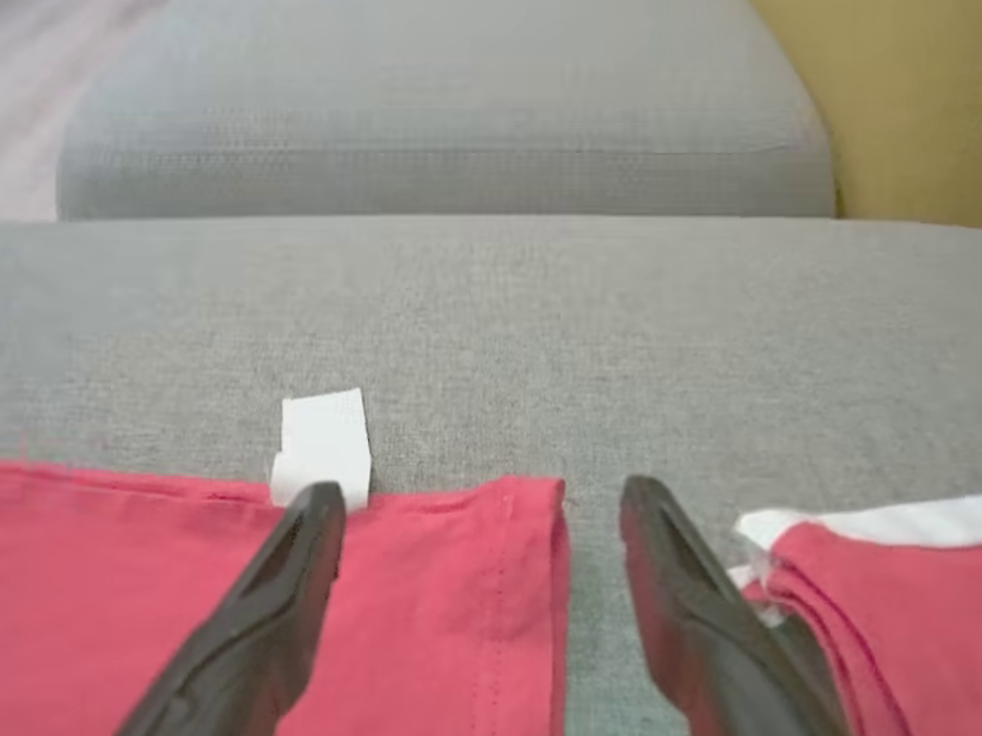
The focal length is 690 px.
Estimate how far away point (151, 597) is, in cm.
17.0
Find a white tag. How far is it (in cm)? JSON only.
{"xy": [323, 440], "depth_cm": 20.8}
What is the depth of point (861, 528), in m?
0.162
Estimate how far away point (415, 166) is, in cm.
44.3
